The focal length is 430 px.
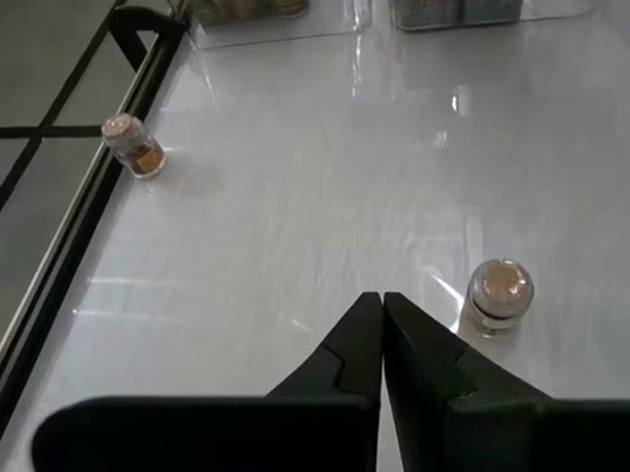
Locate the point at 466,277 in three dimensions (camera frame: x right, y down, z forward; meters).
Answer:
(0.119, 0.032, 0.324)

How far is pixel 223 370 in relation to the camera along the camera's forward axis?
12.89 inches

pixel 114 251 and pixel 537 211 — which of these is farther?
pixel 114 251

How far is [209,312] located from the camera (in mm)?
355

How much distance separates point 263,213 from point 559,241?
253 millimetres

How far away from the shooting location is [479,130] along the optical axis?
393 millimetres

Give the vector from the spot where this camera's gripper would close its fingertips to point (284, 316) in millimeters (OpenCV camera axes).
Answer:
(-42, 44, 231)

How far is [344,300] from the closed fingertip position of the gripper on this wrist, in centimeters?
22.9

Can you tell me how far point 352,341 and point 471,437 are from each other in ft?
0.094

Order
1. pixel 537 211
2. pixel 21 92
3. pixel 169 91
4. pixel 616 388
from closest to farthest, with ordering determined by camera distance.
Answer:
pixel 616 388 → pixel 537 211 → pixel 169 91 → pixel 21 92

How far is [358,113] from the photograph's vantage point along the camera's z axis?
43.5cm

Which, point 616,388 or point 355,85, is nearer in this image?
point 616,388

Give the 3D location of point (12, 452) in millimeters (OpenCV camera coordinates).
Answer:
(-225, 162, 329)

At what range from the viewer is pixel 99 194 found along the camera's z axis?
43.9 cm

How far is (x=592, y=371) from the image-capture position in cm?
27.2

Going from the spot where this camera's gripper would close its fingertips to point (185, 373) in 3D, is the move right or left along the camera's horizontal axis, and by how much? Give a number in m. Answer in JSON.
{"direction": "left", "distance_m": 0.117}

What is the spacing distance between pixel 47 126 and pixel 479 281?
2.190 m

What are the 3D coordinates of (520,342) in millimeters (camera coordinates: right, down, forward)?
(146, 76, 291)

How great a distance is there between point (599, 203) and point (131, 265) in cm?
40.6

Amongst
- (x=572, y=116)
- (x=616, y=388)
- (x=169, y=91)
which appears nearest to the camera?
(x=616, y=388)

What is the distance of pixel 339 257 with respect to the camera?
0.356 metres

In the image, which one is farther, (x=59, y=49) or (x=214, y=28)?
(x=59, y=49)

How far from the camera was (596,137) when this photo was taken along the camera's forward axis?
36.3 cm

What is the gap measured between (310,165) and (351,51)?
16.8 centimetres

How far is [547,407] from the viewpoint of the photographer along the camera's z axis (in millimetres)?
35

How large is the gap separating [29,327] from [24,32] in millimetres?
2764

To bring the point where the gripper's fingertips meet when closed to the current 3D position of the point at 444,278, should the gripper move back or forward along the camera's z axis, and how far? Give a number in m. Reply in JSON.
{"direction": "forward", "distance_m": 0.219}
